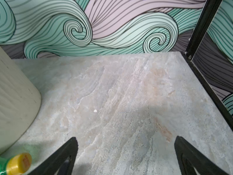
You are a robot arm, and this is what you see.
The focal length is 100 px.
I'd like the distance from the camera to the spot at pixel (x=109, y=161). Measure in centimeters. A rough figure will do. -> around 19 cm
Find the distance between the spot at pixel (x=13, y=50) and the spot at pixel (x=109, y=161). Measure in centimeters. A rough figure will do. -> around 60 cm
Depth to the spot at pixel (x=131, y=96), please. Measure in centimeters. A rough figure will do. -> around 28 cm
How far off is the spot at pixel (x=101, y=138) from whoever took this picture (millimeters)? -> around 221 mm
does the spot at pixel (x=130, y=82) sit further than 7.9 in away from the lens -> yep
